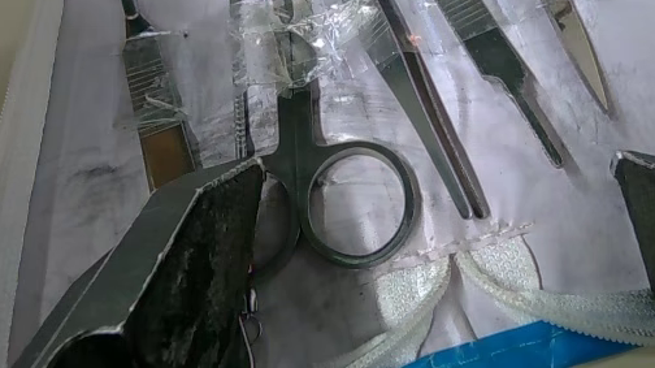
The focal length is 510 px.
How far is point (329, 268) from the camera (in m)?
0.09
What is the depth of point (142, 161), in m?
0.11
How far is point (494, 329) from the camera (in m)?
0.08
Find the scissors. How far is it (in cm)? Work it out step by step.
Pixel: (302, 157)
Endpoints: (276, 178), (417, 188)
Apparent size = sqrt((417 - 276)^2 + (188 - 178)^2) = 141 px
True size ≈ 2.8 cm
Depth = focal length * true size / apparent size = 510 * 2.8 / 141 = 10.1 cm
